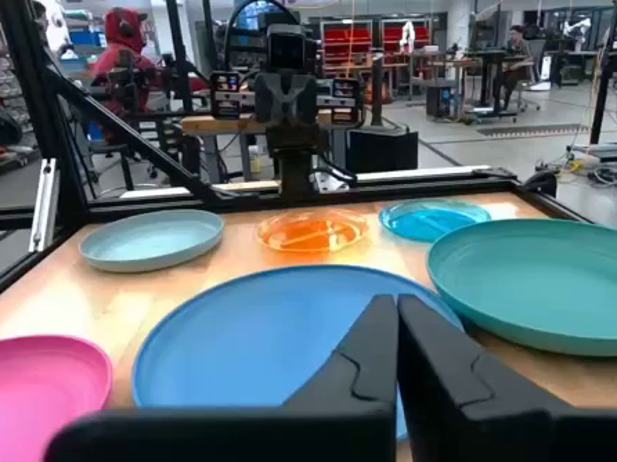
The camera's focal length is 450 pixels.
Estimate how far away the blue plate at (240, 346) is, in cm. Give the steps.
Actual span ~ 26.1 cm
Opposite edges: (132, 393), (406, 279)
Span in the image = sqrt((406 - 132)**2 + (393 - 279)**2) = 297 px
Depth = focal length * actual span / span in the image = 450 * 26.1 / 297 = 39.5 cm
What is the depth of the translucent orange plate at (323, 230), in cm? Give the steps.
Actual span ~ 15.0 cm
Opposite edges: (256, 230), (367, 230)
Span in the image = 367 - 256 = 111 px
Depth = focal length * actual span / span in the image = 450 * 15.0 / 111 = 60.8 cm
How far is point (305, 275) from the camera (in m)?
0.474
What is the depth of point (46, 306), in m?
0.459
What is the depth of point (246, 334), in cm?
38.4
